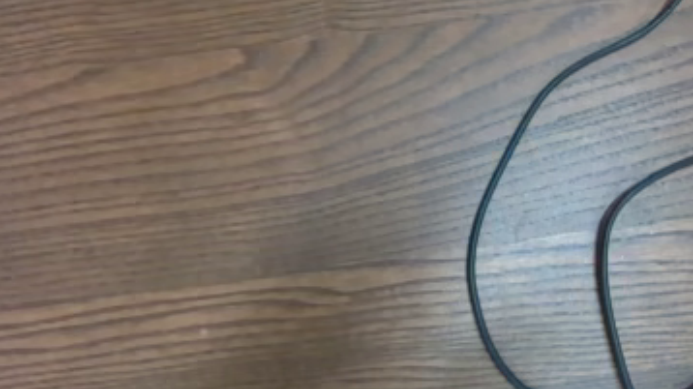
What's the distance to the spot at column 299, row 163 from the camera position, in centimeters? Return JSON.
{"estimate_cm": 33.4}

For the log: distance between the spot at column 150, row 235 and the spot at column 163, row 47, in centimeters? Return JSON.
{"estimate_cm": 10.0}

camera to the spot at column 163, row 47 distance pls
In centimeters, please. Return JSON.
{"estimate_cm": 35.5}

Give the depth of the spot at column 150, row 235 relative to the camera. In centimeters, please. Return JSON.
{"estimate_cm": 34.1}

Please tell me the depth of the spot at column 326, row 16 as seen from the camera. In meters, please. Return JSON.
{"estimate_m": 0.343}

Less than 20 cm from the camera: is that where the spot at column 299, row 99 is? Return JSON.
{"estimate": false}

